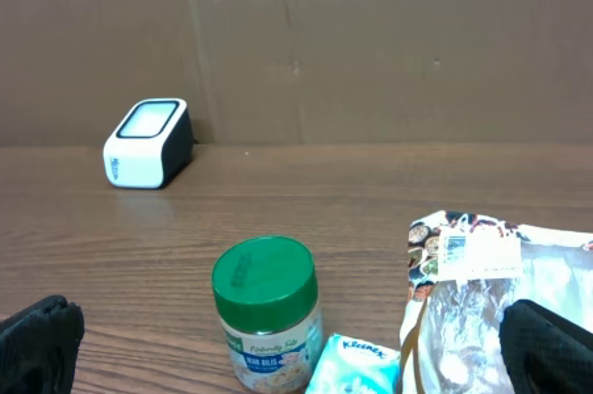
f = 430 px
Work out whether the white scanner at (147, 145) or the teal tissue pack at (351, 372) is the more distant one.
The white scanner.

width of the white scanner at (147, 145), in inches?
Roughly 4.9 inches.

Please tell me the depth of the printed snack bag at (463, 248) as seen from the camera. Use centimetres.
Roughly 27.3 centimetres.

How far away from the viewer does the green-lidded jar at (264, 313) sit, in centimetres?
Roughly 24.6 centimetres.

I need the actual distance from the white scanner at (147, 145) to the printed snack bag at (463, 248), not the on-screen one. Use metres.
Roughly 0.419 metres.

